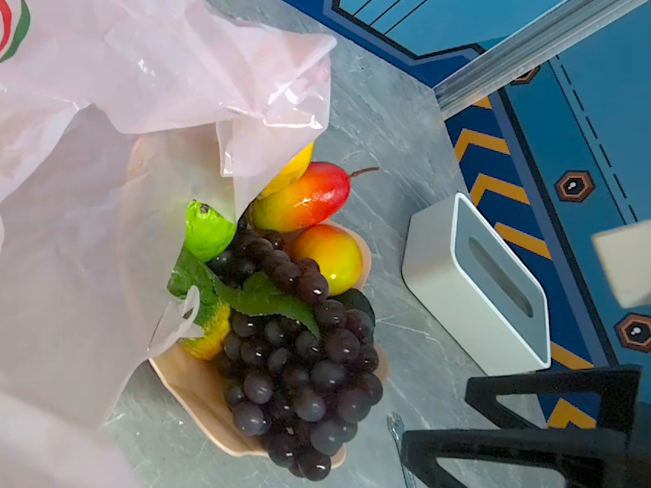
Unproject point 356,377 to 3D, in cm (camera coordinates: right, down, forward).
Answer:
(1.3, 7.0, 31.5)

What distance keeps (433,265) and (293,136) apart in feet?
1.311

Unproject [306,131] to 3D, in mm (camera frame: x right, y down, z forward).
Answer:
(-12, -53, 269)

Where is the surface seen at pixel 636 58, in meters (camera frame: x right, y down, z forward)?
(0.390, -0.237, 0.875)

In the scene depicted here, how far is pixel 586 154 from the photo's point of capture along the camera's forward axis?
89.1 centimetres

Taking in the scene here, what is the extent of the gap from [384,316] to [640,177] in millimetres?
437

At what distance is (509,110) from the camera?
0.967 metres

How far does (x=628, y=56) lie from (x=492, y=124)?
6.96 inches

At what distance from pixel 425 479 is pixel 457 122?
82.4 cm

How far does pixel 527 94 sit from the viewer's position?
95.5cm

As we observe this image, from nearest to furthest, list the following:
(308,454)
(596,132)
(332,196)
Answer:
(308,454)
(332,196)
(596,132)

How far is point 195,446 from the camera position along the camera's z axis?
0.359m

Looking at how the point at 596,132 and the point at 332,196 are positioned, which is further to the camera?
the point at 596,132

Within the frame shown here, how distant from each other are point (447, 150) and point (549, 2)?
0.236 metres

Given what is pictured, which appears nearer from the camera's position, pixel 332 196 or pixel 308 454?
pixel 308 454

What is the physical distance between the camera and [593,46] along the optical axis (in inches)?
35.86

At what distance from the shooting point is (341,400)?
0.306 metres

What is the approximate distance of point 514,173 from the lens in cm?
94.5

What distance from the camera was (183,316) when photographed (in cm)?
30.3

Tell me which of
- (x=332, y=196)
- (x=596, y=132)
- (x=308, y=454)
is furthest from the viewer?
(x=596, y=132)

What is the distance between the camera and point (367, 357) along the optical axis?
0.330 meters

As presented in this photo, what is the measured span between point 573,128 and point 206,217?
0.726 meters
